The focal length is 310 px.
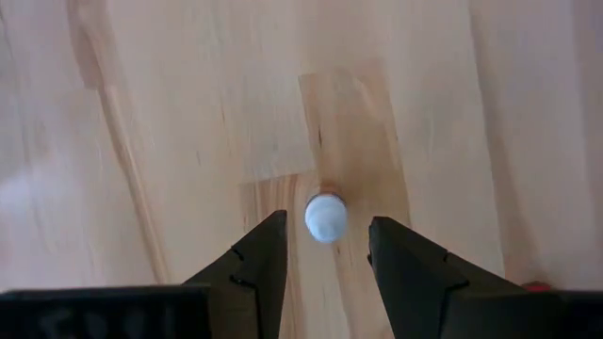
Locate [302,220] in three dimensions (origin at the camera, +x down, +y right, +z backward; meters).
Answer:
(0.026, -0.001, -0.162)

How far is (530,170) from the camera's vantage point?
15.3 centimetres

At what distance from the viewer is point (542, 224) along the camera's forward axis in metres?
0.16

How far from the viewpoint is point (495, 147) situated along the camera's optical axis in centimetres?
15.3

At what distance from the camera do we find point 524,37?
0.480ft

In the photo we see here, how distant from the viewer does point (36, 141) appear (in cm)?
16.4

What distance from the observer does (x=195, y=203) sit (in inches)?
6.46

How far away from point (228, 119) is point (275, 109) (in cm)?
2.5

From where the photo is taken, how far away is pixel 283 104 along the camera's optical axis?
0.512ft

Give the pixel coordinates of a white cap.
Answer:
(324,218)

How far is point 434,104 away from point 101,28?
17.5 cm

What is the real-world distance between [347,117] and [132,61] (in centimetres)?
11.5

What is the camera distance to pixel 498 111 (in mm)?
151

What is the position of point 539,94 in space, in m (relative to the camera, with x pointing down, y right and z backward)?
(-0.038, 0.116, -0.149)

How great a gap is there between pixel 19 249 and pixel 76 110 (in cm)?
8.7
